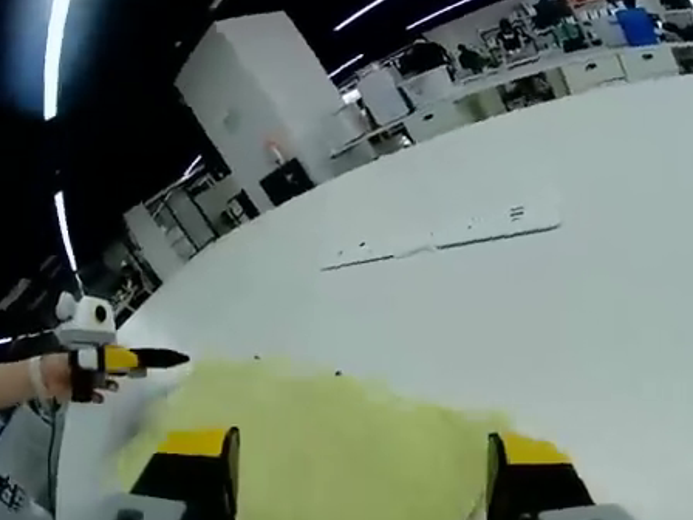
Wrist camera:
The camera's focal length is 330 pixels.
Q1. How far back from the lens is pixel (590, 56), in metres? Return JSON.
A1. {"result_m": 1.264}

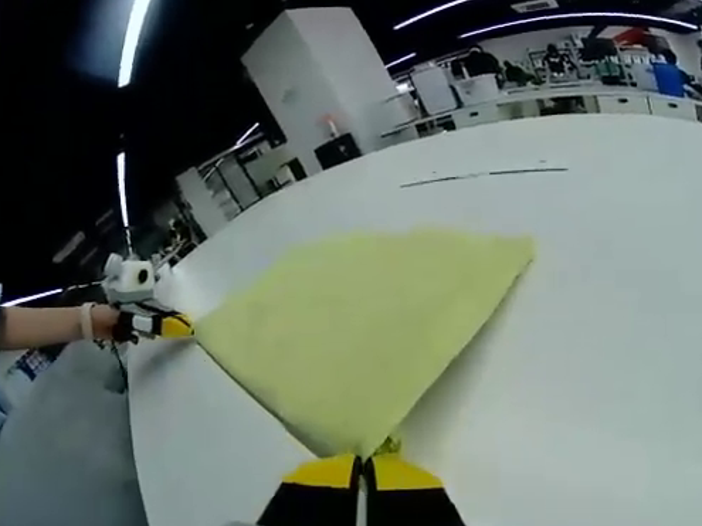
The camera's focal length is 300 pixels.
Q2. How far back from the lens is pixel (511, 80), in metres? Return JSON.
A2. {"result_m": 3.930}

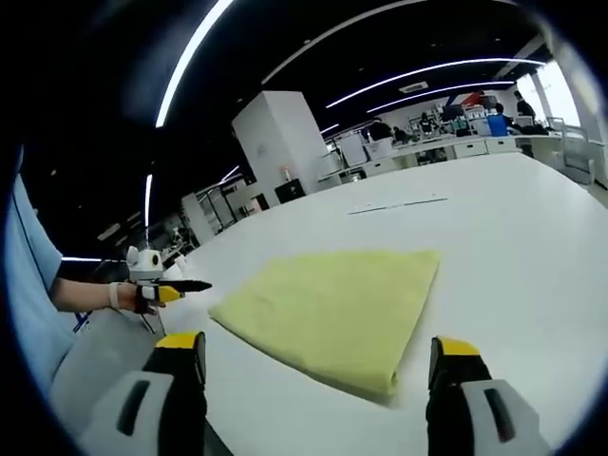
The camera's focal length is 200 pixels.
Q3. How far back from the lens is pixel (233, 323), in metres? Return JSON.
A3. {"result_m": 0.290}

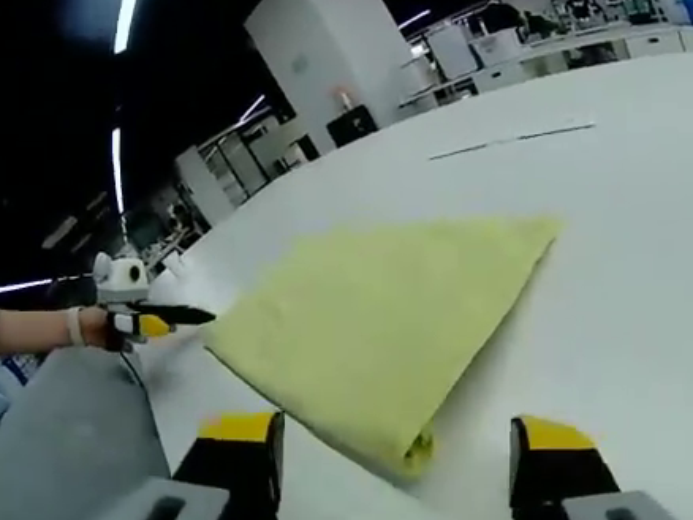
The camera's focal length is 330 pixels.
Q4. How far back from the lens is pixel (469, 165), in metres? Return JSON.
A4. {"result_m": 0.426}

